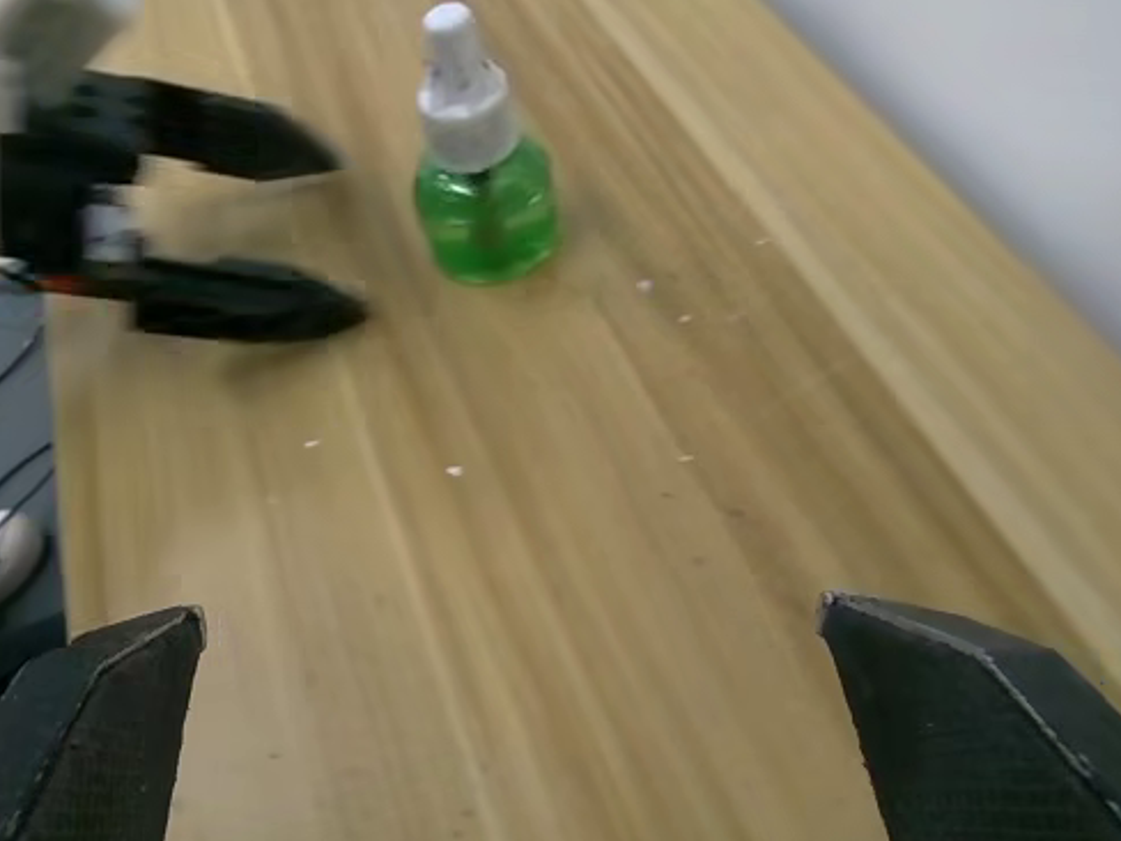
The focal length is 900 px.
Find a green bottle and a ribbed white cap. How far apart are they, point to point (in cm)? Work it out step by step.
Green bottle: at (481, 191), depth: about 28.0 cm
Ribbed white cap: at (472, 129), depth: about 26.0 cm
Offset in the image plane: about 1.1 cm
Depth offset = 28.0 - 26.0 = 2.0 cm
Distance = sqrt(offset in the image plane^2 + depth offset^2) = sqrt(1.1^2 + 2.0^2) = 2.3 cm
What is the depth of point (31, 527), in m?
1.061
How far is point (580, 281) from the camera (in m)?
0.305
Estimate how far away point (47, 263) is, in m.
0.267
